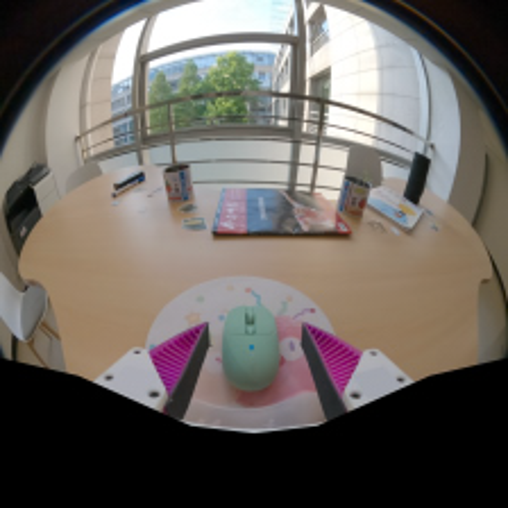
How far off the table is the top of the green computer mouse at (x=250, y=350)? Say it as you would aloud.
Four centimetres.

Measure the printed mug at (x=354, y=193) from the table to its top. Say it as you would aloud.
Eight centimetres.

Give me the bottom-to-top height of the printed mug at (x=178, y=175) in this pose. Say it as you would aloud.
Eight centimetres.

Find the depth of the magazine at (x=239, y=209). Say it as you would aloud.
Forty-three centimetres.

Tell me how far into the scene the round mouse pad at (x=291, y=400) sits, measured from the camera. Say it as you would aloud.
Fifteen centimetres.

